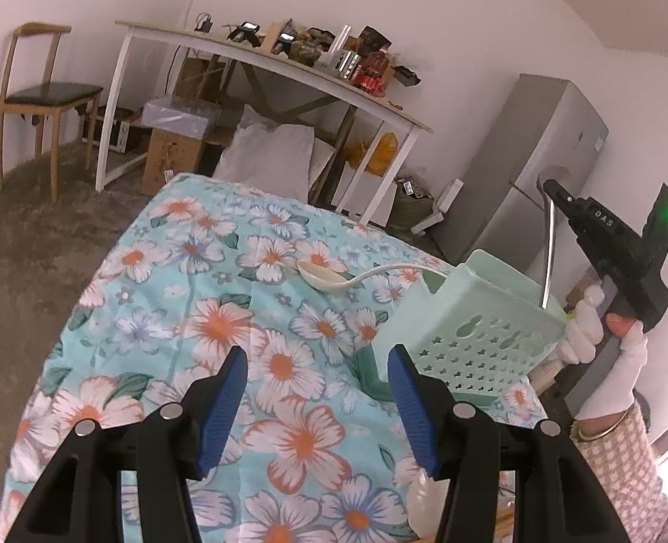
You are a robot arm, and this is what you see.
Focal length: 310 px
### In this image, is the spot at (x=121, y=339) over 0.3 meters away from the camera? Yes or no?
no

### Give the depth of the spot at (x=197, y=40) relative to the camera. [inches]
about 28.8 inches

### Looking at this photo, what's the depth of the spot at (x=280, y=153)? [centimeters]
about 139.6 centimeters

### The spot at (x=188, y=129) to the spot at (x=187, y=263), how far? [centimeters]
about 106.2 centimeters

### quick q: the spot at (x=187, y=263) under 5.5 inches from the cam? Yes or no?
no

